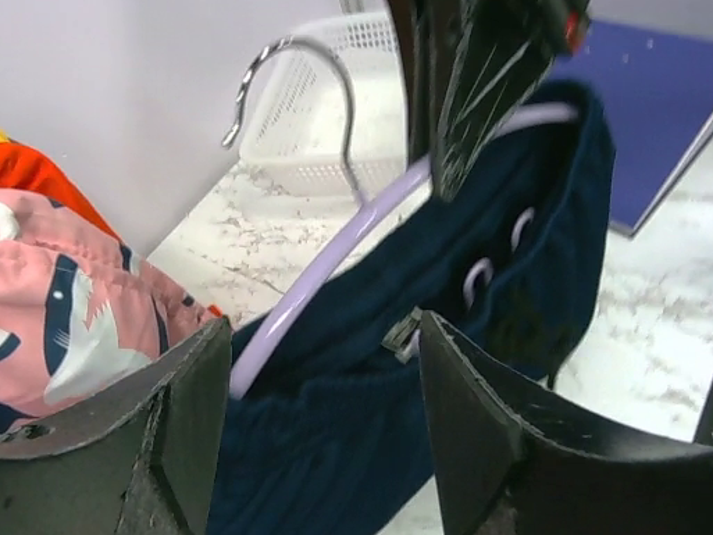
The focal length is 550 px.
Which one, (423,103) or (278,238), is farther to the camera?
(278,238)

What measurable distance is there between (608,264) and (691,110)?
22.4cm

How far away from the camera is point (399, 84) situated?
918 mm

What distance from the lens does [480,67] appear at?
0.230 meters

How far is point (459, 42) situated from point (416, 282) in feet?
0.385

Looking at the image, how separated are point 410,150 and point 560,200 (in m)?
0.100

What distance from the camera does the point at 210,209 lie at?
2.744 feet

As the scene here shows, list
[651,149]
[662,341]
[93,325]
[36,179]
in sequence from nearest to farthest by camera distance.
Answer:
[93,325] → [36,179] → [662,341] → [651,149]

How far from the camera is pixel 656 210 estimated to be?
654 millimetres

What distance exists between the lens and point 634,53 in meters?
0.727

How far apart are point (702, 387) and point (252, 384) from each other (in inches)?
18.79

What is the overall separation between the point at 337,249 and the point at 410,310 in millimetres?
62

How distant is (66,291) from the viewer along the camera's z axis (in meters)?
0.286

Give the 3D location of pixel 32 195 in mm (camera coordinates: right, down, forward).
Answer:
(-198, -44, 320)

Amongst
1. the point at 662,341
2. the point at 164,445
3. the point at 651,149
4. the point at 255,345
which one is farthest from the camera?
the point at 651,149

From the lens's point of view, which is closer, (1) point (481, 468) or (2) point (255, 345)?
(1) point (481, 468)

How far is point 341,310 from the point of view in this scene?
0.262 metres

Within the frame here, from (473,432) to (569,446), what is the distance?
0.028m

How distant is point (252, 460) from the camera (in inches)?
9.08

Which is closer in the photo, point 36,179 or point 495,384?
point 495,384

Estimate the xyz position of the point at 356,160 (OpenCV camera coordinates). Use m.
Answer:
(-0.001, -0.133, 0.674)

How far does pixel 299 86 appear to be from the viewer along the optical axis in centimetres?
90.9

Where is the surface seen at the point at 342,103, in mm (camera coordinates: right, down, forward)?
(-24, -280, 924)
